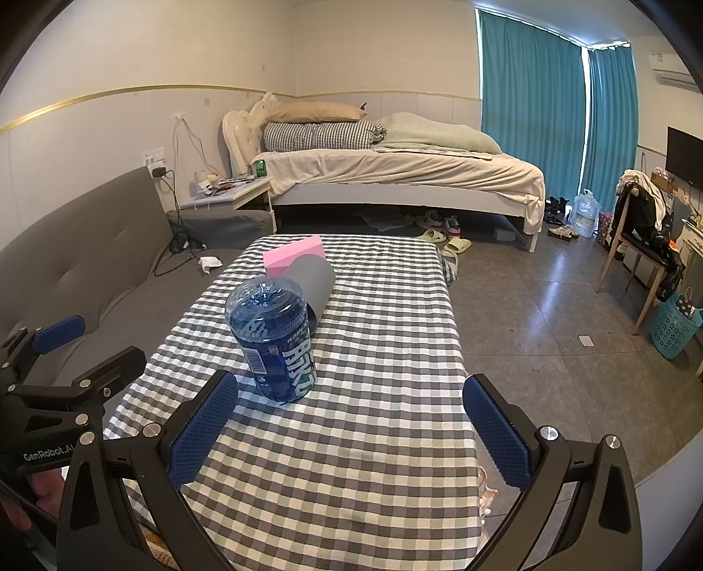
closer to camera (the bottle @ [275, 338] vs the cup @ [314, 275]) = bottle
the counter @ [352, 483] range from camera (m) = 0.182
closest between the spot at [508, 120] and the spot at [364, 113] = spot at [364, 113]
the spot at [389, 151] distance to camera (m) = 1.518
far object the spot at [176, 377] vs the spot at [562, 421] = spot at [562, 421]
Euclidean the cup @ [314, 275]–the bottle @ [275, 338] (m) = 0.142
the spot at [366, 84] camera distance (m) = 2.389
